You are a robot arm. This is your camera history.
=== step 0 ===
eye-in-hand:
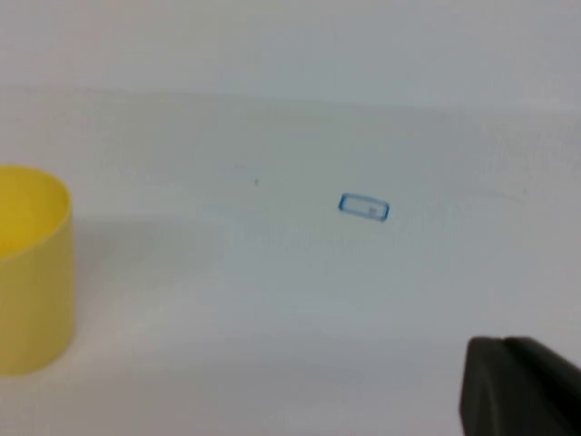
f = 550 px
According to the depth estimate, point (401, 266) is 15.3 inches from the camera.
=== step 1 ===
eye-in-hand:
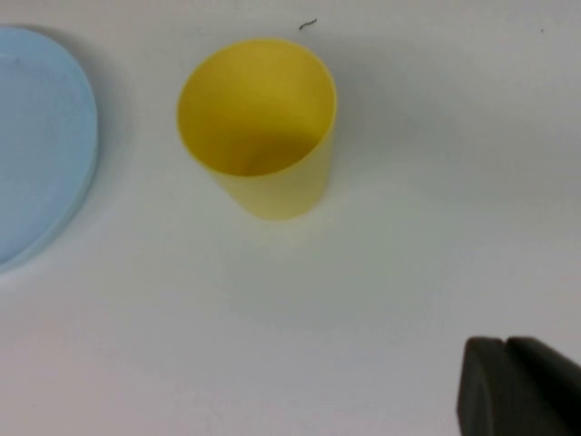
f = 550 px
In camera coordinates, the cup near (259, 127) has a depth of 13.0 inches.
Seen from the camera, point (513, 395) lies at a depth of 3.5 inches.
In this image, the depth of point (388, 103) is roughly 14.0 inches.
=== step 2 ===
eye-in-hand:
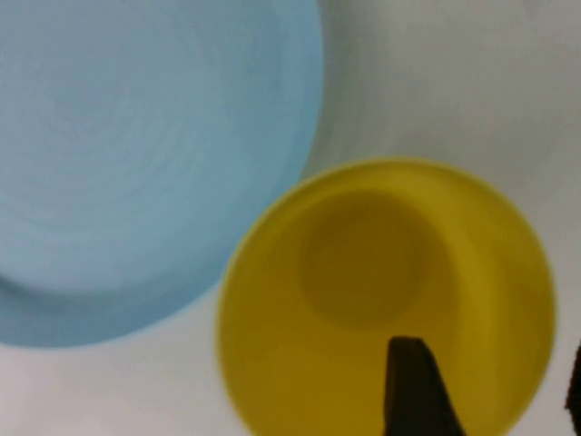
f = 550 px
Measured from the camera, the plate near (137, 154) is 9.0 inches away.
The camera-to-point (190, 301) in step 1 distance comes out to 13.0 inches.
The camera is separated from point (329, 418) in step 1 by 11.8 inches.
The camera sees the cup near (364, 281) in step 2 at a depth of 8.9 inches.
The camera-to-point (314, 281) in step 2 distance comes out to 8.8 inches.
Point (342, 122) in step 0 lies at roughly 21.5 inches from the camera.
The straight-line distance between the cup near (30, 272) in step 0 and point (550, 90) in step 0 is 20.8 inches.
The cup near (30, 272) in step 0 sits 10.1 inches from the camera.
